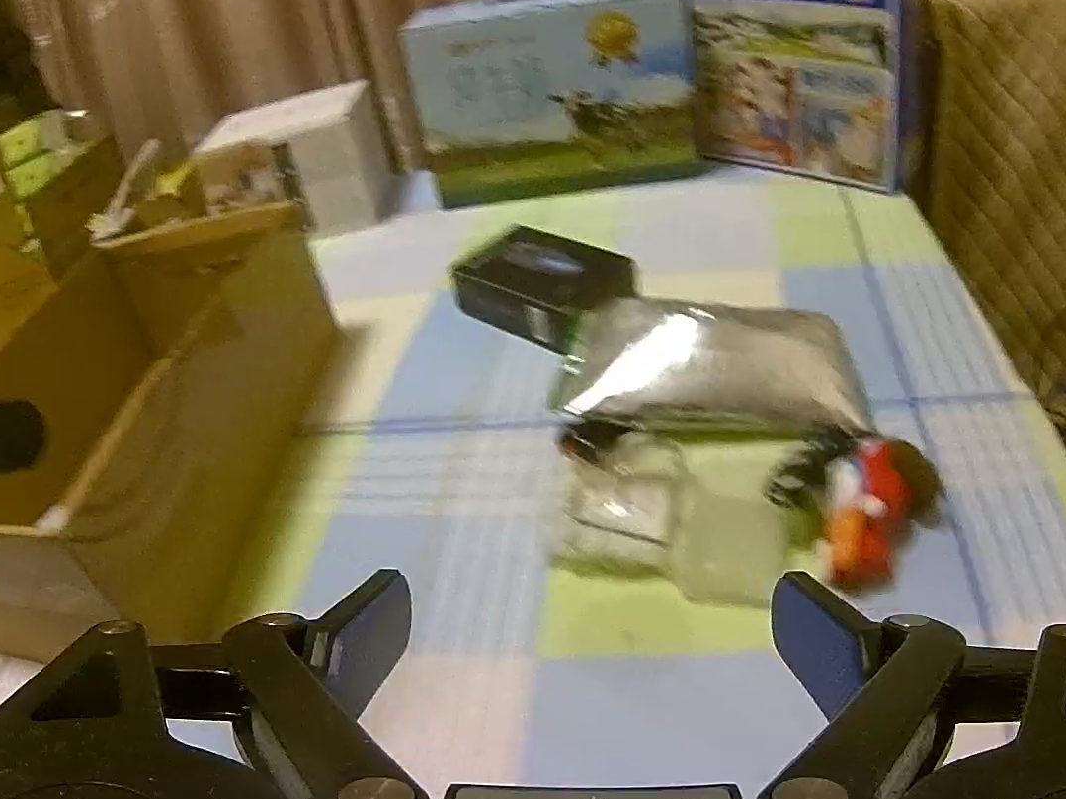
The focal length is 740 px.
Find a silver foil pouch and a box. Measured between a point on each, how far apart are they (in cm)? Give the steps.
Silver foil pouch: at (651, 362), depth ≈ 44.8 cm
Box: at (569, 86), depth ≈ 67.6 cm
Gap in the image plane ≈ 29.3 cm
Depth gap = 67.6 - 44.8 = 22.8 cm
Straight-line distance = √(gap in the image plane² + depth gap²) = √(29.3² + 22.8²) = 37.1 cm
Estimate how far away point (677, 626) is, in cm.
35.7
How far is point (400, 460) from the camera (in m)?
0.479
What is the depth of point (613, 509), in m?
0.415
